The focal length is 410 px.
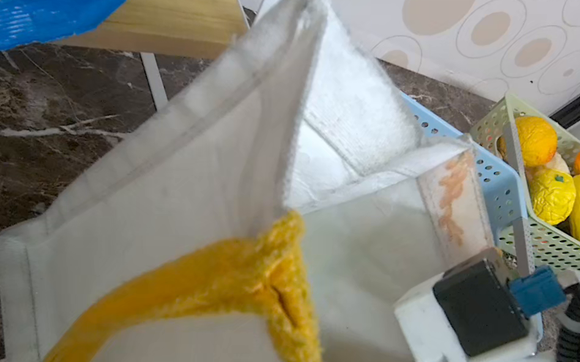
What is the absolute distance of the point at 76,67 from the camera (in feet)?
1.25

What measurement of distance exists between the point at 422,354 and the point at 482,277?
0.04 meters

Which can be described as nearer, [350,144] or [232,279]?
[232,279]

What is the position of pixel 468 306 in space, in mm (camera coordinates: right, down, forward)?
(65, 43, 139)

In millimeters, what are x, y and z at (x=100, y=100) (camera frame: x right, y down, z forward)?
(-160, -62, 378)

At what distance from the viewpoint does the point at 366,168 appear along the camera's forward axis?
0.20m

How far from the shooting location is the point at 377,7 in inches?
22.63

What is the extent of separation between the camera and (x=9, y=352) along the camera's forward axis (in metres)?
0.26

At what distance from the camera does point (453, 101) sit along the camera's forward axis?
680 millimetres

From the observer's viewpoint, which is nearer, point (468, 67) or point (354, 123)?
point (354, 123)

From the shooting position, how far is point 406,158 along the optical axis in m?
0.20

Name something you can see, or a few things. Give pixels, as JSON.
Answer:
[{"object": "yellow handle", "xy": [189, 282]}]

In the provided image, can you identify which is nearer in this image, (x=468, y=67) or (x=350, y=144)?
(x=350, y=144)

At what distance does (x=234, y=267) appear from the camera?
0.290 feet

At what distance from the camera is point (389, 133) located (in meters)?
0.19

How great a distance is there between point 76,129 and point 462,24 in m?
0.53

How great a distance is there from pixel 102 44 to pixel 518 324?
0.21 m
